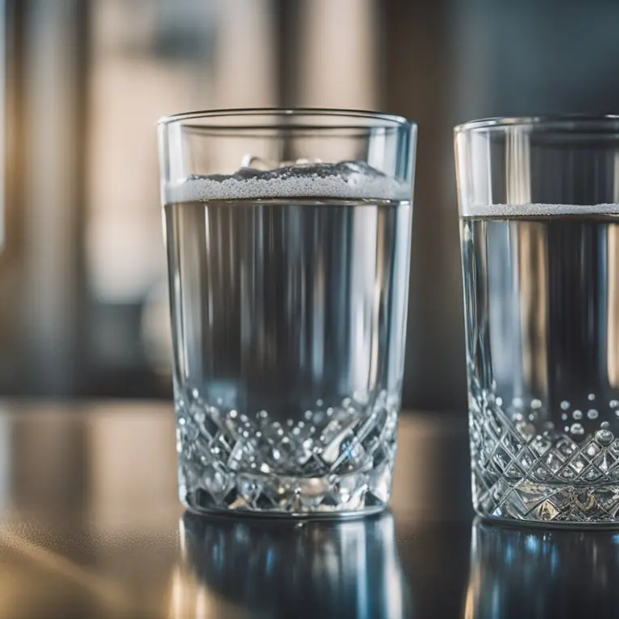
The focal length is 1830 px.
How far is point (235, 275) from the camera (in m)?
0.592
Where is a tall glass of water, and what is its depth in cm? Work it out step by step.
Pixel: (586, 314)
Edge pixels: (583, 522), (586, 116)
Size in the image = sqrt((586 - 583)^2 + (522 - 116)^2) = 406 px
Actual size ≈ 12.5 cm
Distance from the camera = focal length * actual size / size in the image = 1830 * 12.5 / 406 = 56.3 cm
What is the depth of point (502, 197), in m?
0.570
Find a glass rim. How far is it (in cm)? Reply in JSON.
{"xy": [594, 125], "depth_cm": 55.8}
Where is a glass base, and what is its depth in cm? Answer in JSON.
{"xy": [589, 503], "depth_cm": 55.6}
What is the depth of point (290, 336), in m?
0.589
